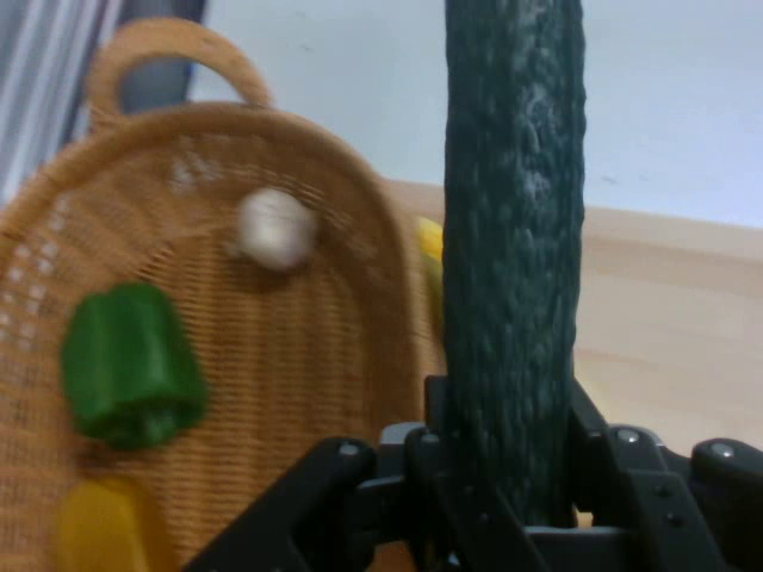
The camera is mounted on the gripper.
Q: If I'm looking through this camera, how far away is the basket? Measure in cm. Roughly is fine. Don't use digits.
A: Forty-three centimetres.
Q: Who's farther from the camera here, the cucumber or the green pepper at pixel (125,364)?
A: The green pepper.
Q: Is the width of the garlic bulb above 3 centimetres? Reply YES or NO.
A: YES.
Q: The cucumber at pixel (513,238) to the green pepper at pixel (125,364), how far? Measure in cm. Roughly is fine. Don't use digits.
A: Twenty-eight centimetres.
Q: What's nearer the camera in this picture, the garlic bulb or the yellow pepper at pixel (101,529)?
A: The yellow pepper.
